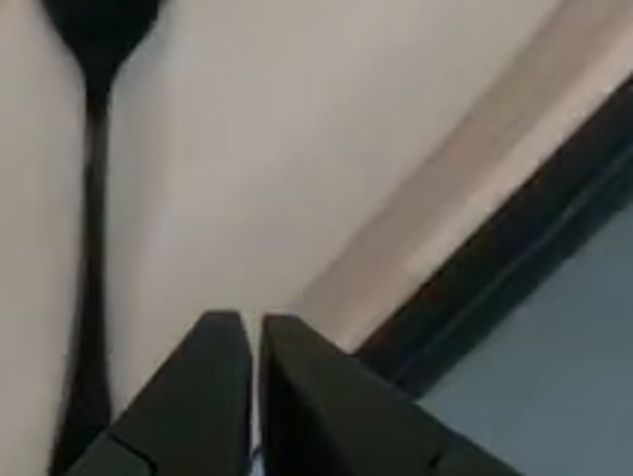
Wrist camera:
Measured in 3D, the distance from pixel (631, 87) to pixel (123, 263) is 102 mm.
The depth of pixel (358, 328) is 205 mm.
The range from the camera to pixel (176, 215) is 181 mm.
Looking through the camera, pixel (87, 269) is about 181 mm away.
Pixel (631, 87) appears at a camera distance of 191 mm.
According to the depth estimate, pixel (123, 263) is 183 mm from the camera.
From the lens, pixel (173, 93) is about 167 mm away.
